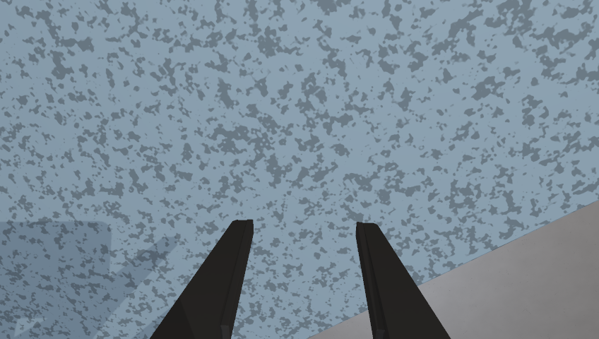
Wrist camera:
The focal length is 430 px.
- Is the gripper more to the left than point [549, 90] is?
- yes
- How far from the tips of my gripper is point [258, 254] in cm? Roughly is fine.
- Point [258, 254] is 8 centimetres away.
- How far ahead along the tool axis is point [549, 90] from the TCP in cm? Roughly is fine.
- Around 6 centimetres to go.
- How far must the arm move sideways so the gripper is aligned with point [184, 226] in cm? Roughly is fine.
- It comes to 5 centimetres left.
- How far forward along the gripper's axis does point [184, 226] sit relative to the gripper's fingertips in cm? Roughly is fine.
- Looks like 6 centimetres.
